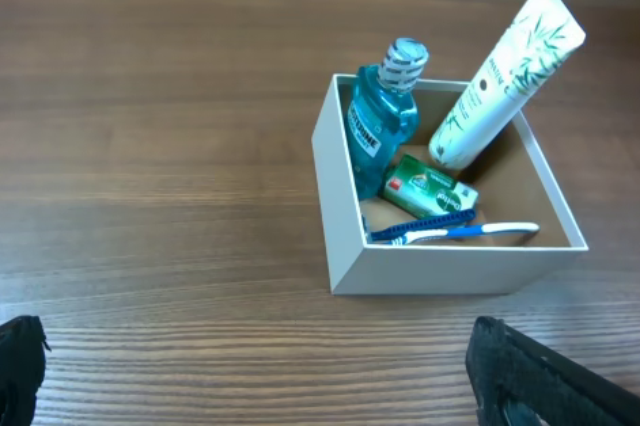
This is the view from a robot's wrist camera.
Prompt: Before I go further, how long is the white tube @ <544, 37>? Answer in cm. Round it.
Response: 18

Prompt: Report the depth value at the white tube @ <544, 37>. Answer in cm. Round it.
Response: 34

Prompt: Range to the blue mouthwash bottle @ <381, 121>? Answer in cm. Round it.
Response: 37

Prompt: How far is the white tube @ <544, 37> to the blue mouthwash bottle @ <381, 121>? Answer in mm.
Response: 139

